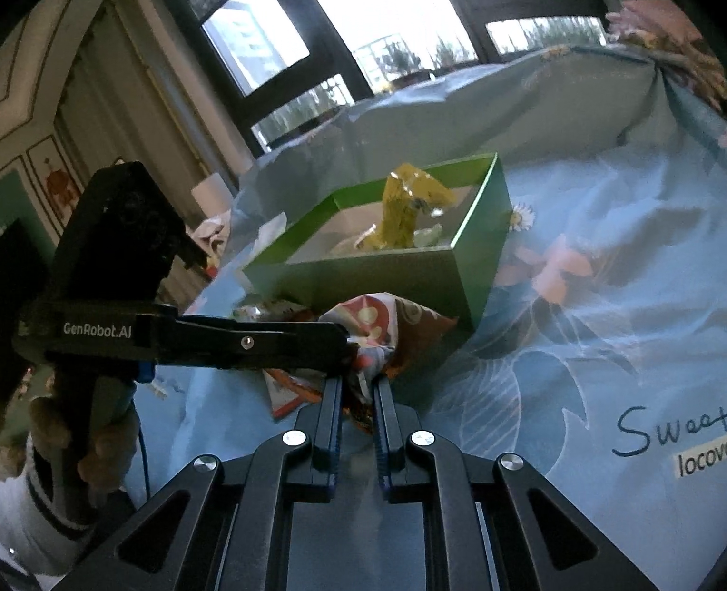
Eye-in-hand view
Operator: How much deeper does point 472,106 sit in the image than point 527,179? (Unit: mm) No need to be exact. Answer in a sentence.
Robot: The distance from the camera to point 472,106 minus the distance to point 527,179 comes out to 91 millimeters.
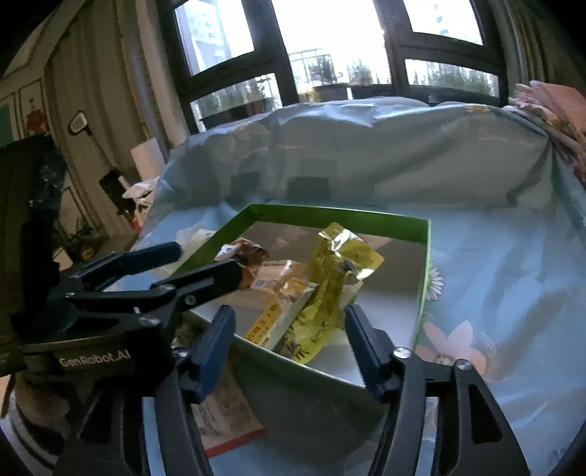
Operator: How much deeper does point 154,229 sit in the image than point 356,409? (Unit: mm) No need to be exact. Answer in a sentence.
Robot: The distance from the camera to point 154,229 minus the distance to point 356,409 comes out to 409 millimeters.
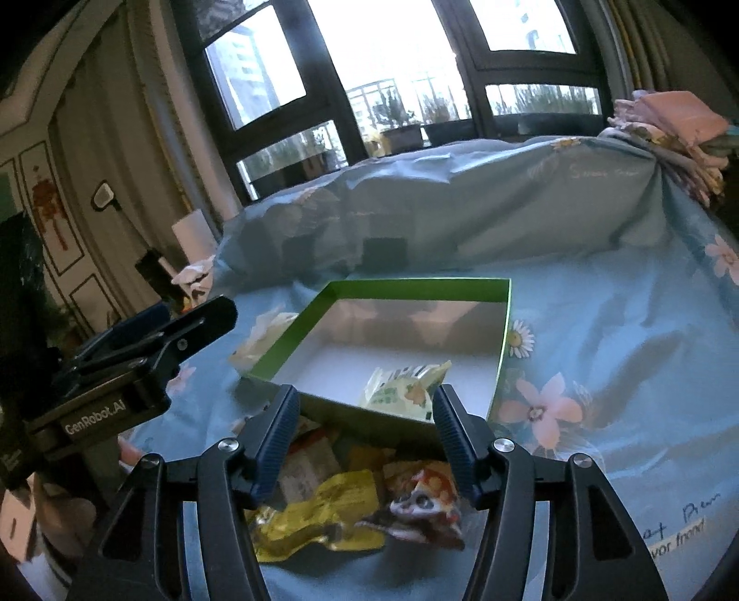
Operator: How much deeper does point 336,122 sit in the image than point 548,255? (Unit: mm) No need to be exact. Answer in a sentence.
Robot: The distance from the camera to point 336,122 minus the distance to point 548,255 comes out to 609 millimeters.
